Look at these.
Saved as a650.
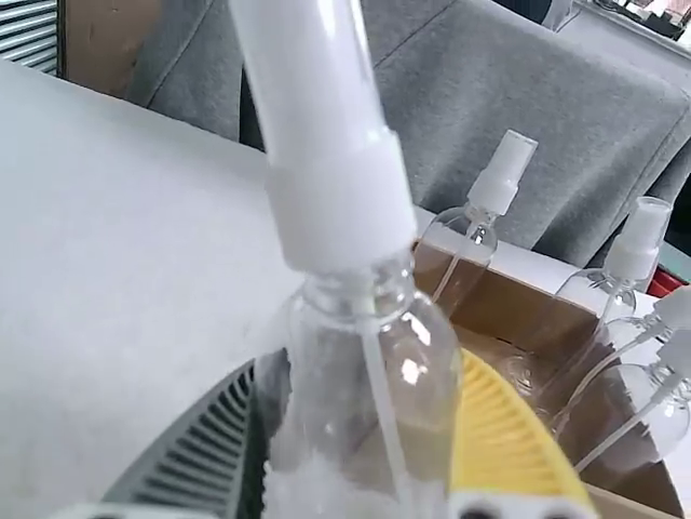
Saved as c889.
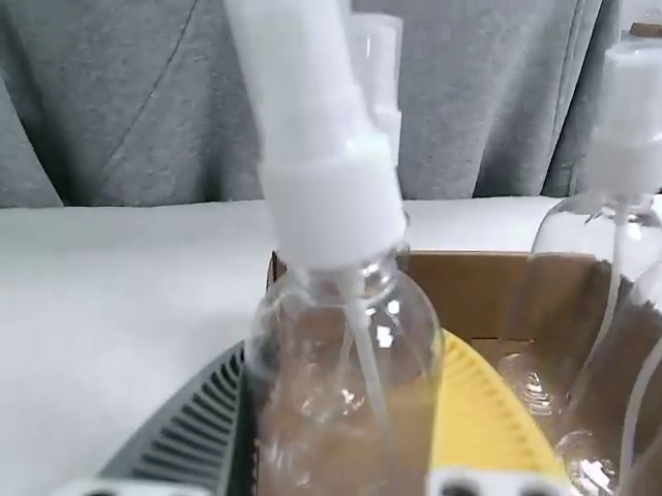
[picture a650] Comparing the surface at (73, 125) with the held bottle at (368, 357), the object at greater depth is the surface at (73, 125).
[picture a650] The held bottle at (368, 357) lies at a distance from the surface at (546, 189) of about 33.6 centimeters.
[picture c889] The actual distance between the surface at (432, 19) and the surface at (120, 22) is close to 19.2 centimeters.
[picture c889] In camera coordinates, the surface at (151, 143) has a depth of 32.2 centimeters.
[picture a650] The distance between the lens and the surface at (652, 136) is 35.4 centimeters.
